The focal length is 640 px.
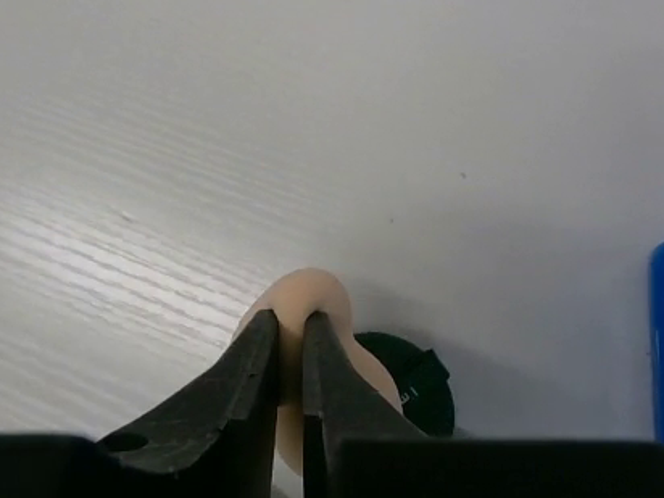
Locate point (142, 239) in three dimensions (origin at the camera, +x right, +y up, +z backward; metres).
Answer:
(-0.064, 0.003, -0.212)

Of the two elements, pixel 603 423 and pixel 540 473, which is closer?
pixel 540 473

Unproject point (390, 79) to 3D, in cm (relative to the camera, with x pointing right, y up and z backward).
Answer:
(2.0, 5.8, -21.6)

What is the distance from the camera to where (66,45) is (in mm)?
217

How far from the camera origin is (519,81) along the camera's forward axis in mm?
217

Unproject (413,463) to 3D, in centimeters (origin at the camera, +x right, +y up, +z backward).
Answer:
(0.4, -1.1, -3.3)

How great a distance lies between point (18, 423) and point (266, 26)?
0.158m

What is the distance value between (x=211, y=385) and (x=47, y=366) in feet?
0.447

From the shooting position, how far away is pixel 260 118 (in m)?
0.215

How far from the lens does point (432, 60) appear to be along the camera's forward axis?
0.217 meters

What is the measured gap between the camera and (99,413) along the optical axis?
0.679ft

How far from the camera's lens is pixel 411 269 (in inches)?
8.32

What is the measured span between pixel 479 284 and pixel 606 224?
0.047 m

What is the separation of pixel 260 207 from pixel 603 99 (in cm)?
12.2

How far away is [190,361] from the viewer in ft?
0.684

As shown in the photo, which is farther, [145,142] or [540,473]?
[145,142]

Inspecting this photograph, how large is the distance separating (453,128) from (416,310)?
6.3 centimetres

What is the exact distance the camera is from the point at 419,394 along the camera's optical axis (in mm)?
195

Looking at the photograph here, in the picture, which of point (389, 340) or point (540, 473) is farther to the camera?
point (389, 340)

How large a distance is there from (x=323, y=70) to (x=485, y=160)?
63 millimetres

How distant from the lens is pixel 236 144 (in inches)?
8.44
